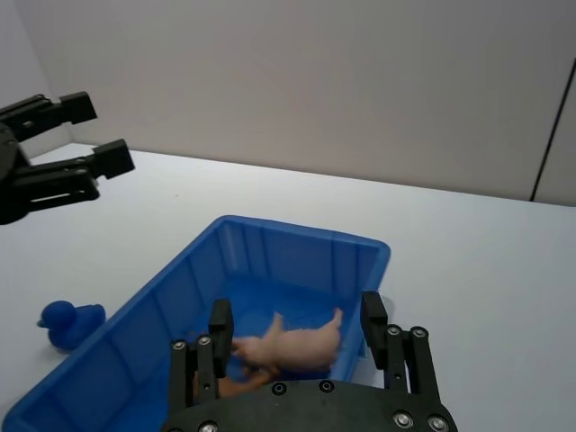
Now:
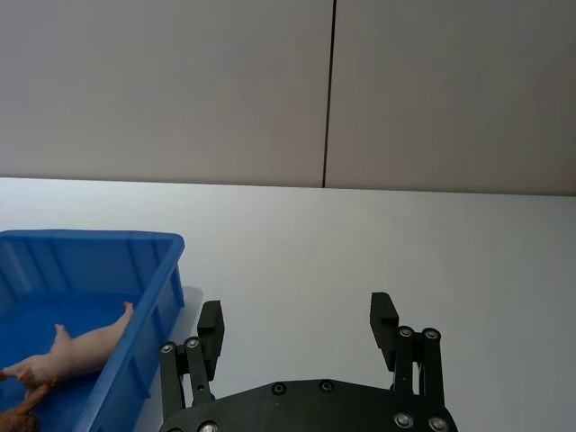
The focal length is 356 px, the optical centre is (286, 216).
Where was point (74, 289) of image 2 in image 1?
[273, 276]
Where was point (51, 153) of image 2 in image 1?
[250, 141]
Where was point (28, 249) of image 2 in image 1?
[242, 234]
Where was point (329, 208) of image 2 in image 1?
[545, 229]
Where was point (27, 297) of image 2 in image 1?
[234, 275]
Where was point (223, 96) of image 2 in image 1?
[427, 92]
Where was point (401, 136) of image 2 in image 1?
out of view
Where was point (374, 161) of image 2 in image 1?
out of view
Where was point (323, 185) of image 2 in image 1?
[532, 199]
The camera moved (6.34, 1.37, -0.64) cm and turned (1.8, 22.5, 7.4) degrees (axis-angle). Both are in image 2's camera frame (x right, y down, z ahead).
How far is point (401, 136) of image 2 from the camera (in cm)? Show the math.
Same point in image 1: out of view, so can't triangulate
Estimated depth ≈ 51.9 cm
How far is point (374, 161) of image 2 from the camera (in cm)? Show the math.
Same point in image 1: out of view, so can't triangulate
Estimated depth ≈ 54.3 cm
